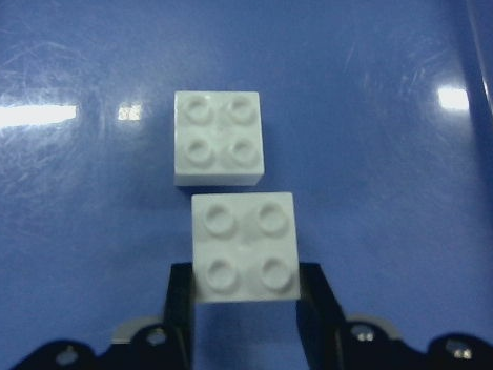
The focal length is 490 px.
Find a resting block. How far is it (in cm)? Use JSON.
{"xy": [219, 137], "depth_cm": 17.6}
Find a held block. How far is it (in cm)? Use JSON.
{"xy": [246, 247], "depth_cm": 14.6}
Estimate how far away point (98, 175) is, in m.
0.188
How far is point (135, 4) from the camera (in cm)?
21.6
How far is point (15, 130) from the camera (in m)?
0.192
